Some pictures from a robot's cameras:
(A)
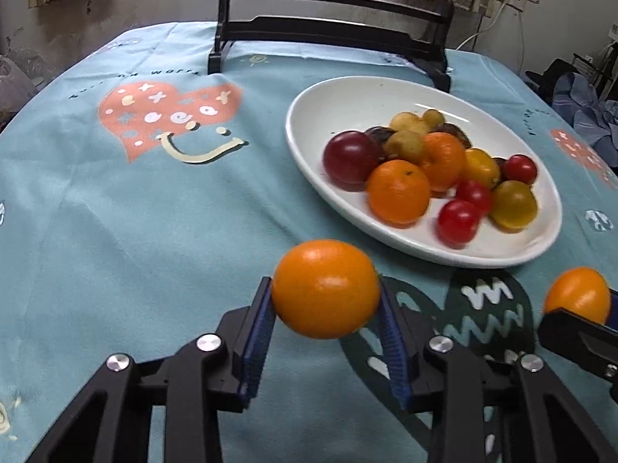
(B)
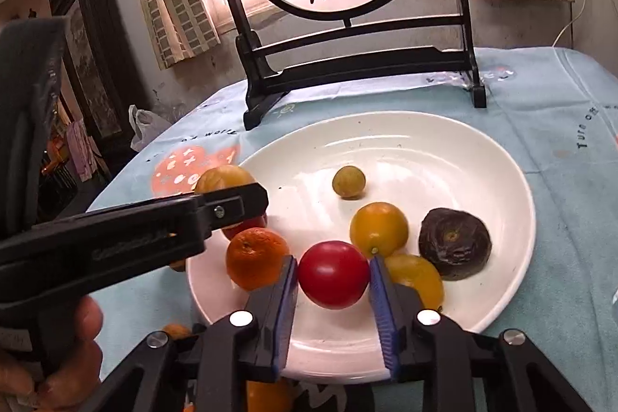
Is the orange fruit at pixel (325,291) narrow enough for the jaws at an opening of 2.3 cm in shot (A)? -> No.
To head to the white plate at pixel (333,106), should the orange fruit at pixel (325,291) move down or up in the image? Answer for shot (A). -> up
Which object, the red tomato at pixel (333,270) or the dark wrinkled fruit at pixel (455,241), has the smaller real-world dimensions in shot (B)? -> red tomato
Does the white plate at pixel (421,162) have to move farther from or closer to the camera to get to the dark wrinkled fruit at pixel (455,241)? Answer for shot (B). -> closer
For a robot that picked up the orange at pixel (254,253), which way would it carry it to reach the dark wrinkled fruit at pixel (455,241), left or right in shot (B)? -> right
